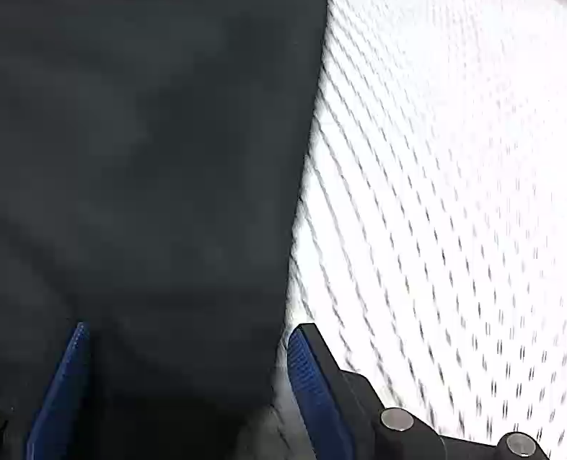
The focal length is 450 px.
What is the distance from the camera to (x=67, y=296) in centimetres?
11.7

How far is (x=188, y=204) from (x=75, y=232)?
37mm

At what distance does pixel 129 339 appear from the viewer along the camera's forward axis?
115 mm

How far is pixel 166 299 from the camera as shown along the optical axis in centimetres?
12.2

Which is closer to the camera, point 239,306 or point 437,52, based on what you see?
point 239,306

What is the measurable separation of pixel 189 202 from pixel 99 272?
36 mm

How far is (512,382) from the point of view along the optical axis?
0.443 ft

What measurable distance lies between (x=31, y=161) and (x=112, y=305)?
0.214 feet

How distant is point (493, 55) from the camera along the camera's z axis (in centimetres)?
25.7

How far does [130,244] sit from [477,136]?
0.546 feet

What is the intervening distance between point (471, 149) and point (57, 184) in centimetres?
17.6

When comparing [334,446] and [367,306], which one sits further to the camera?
[367,306]

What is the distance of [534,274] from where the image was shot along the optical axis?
16.0 cm

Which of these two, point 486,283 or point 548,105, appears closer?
point 486,283

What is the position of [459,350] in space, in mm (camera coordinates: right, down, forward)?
(61, 40, 137)

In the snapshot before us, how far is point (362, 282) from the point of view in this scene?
14.5cm

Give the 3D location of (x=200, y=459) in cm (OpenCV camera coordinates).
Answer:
(-1.9, 6.1, 10.5)

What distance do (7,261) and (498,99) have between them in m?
0.249

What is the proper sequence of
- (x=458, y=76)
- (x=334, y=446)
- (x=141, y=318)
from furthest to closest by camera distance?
(x=458, y=76)
(x=141, y=318)
(x=334, y=446)

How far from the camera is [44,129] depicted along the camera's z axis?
146 mm

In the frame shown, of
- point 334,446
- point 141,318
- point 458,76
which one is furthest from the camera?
point 458,76

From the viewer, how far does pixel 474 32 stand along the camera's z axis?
271 mm

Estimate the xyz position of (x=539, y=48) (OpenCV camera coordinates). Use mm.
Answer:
(209, -136, 284)
